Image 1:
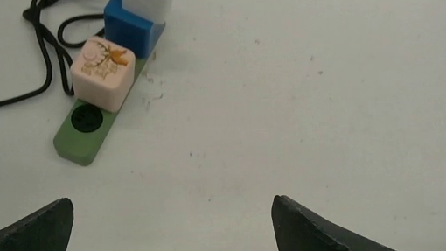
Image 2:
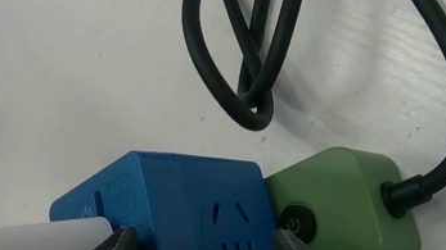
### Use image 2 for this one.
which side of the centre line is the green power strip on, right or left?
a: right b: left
a

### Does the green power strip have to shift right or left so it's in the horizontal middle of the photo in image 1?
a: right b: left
a

